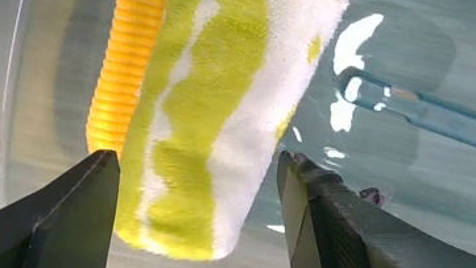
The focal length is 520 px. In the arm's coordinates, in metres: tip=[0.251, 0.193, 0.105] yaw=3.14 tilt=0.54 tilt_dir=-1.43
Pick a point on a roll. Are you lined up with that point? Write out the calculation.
Roll: pixel (216, 75)
Where the gripper would land: (201, 137)
Gap right in the image ~ 0.004 m
Gap up in the image ~ 0.019 m
Image right, in the arm's axes = (cos(yaw), sin(yaw)) = (cos(3.14), sin(3.14)) = (-1.000, 0.002)
Image up, in the arm's axes = (-sin(yaw), cos(yaw)) = (-0.002, -1.000)
Move = gap right * image right + gap up * image up = 0.004 * (-1.000, 0.002) + 0.019 * (-0.002, -1.000) = (-0.004, -0.019) m
New position = tip + move = (0.251, 0.193) + (-0.004, -0.019) = (0.247, 0.174) m
Distance to move = sqrt((-0.004)**2 + (-0.019)**2) = 0.019 m
Lined up (within 0.02 m)? 0.019 < 0.02, so yes
